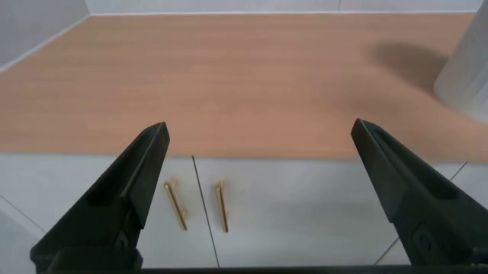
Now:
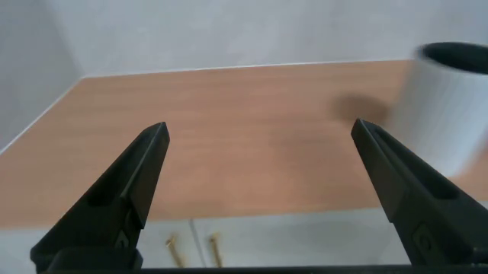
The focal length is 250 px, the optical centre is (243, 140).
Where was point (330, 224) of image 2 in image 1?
[363, 181]
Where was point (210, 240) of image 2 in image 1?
[216, 190]
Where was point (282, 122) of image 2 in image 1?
[311, 65]
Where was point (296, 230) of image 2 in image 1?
[320, 186]
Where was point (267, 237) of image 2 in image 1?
[283, 192]
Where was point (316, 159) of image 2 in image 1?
[351, 103]
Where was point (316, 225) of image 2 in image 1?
[345, 182]
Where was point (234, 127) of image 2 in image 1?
[253, 66]
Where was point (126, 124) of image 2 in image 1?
[130, 58]
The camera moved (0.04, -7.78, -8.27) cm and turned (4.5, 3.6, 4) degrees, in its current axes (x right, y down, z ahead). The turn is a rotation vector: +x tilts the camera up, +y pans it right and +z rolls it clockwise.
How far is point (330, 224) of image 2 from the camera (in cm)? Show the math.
Match in image 1: (363, 181)
Lens distortion: small
With the camera's turn undone = (363, 181) rotated by (-4.5, -3.6, -4) degrees = (349, 192)
Disparity in y = 192 − 224 = -32 px
Pixels from centre = 192 − 140 = 52 px
Depth = (focal length × move down − pixels from centre × move ahead) ÷ disparity = (250 × (-7.78) − 52 × (-8.27)) ÷ (-32) = (-1945 − (-430.04)) ÷ (-32) = -1514.96 ÷ (-32) = 47.3 cm
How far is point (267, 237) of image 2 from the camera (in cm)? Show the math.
Match in image 1: (283, 192)
Lens distortion: small
With the camera's turn undone = (283, 192) rotated by (-4.5, -3.6, -4) degrees = (272, 210)
Disparity in y = 210 − 237 = -27 px
Pixels from centre = 210 − 140 = 70 px
Depth = (focal length × move down − pixels from centre × move ahead) ÷ disparity = (250 × (-7.78) − 70 × (-8.27)) ÷ (-27) = (-1945 − (-578.9)) ÷ (-27) = -1366.1 ÷ (-27) = 50.6 cm
